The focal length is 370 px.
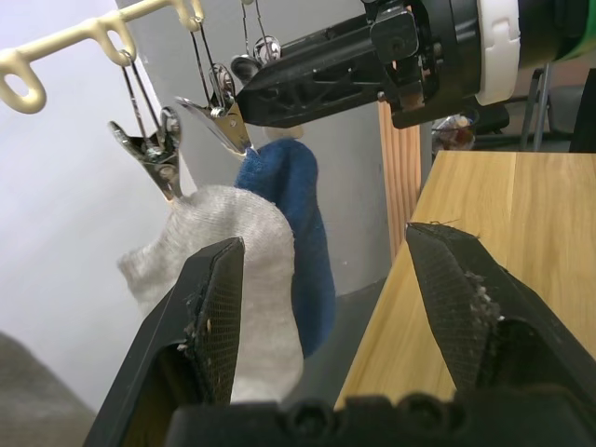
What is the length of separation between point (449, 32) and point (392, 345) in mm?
249

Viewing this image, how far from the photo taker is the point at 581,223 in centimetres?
36.3

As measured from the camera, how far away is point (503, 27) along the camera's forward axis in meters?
0.12

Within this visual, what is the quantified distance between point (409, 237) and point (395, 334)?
232 mm

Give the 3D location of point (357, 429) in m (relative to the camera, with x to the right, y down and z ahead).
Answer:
(0.008, 0.029, 0.051)

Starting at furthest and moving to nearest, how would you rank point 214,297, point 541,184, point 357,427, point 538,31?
1. point 541,184
2. point 538,31
3. point 214,297
4. point 357,427

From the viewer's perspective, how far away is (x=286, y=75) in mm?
148

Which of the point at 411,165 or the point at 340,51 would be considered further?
the point at 411,165

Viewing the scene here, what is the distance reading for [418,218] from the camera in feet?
1.40

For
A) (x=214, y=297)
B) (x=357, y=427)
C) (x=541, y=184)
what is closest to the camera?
(x=357, y=427)

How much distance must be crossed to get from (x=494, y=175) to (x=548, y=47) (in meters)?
0.36

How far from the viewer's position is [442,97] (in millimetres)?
143

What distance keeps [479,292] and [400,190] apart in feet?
1.46

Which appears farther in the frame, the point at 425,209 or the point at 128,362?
the point at 425,209

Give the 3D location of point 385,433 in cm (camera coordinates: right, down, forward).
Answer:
(1.2, 2.9, 5.0)

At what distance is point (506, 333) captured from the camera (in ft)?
0.21

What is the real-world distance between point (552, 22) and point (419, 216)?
316 mm

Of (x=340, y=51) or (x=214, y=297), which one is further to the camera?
(x=340, y=51)

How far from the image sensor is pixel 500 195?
1.390ft

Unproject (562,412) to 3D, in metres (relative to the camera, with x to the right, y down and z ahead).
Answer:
(0.036, 0.026, 0.050)

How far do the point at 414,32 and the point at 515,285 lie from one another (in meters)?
0.09

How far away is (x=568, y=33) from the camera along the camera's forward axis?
0.410 ft

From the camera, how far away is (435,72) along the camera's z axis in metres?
0.14
